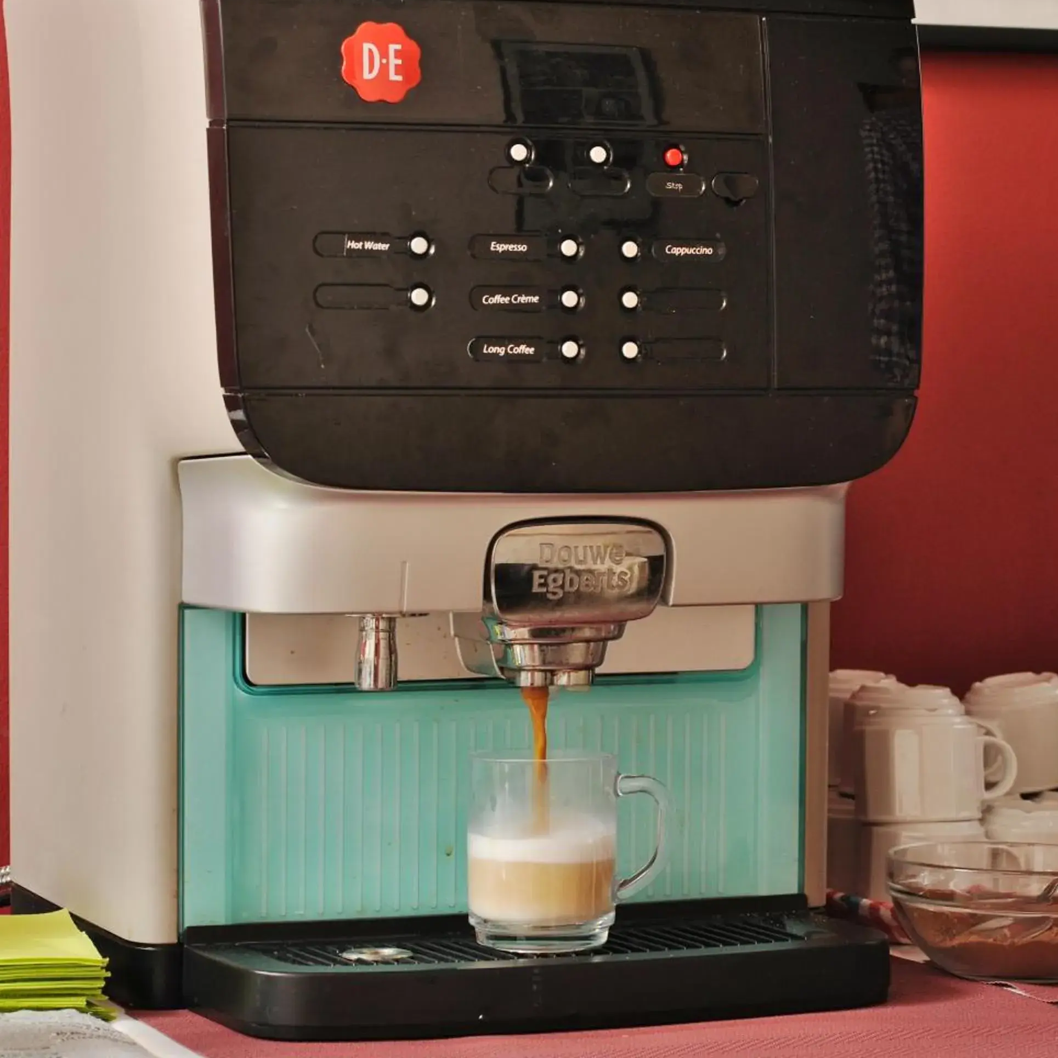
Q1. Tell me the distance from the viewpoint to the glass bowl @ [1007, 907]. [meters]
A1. roughly 1.72 m

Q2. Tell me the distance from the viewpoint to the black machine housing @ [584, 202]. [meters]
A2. roughly 1.58 m

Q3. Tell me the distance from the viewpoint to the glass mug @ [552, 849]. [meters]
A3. roughly 1.62 m

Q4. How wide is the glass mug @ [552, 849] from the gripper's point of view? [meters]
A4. roughly 0.09 m

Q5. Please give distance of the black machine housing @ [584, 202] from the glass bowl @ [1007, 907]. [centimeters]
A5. roughly 42 cm

